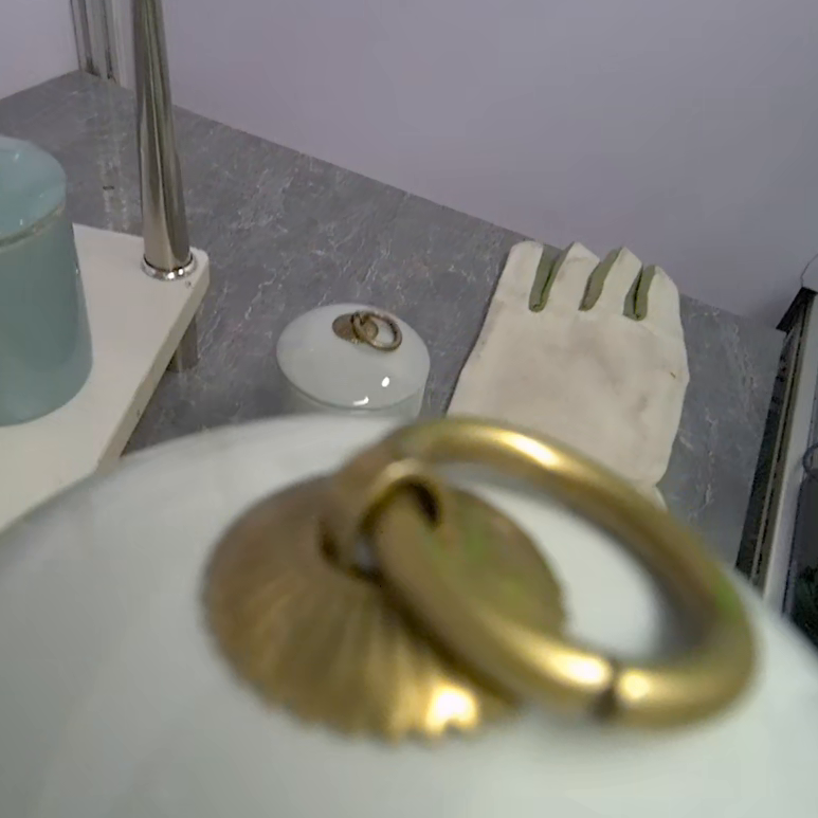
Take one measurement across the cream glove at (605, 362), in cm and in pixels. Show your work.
Physical span ≈ 13.4 cm
Edges: (487, 315), (684, 394)
Apparent span = sqrt((684 - 487)^2 + (394 - 315)^2) = 212 px
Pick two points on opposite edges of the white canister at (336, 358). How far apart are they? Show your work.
Physical span ≈ 7.4 cm
Edges: (276, 355), (429, 364)
Apparent span = sqrt((429 - 276)^2 + (364 - 355)^2) = 153 px
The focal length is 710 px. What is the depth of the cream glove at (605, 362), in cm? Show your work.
Depth = focal length * physical span / apparent span = 710 * 13.4 / 212 = 44.9 cm
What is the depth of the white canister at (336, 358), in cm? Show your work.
Depth = focal length * physical span / apparent span = 710 * 7.4 / 153 = 34.3 cm
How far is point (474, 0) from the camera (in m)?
0.546
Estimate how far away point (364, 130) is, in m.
0.650
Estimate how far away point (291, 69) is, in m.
0.649
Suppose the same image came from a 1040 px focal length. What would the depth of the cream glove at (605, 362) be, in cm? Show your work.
Depth = focal length * physical span / apparent span = 1040 * 13.4 / 212 = 65.7 cm
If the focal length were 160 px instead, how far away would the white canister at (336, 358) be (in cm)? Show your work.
Depth = focal length * physical span / apparent span = 160 * 7.4 / 153 = 7.7 cm
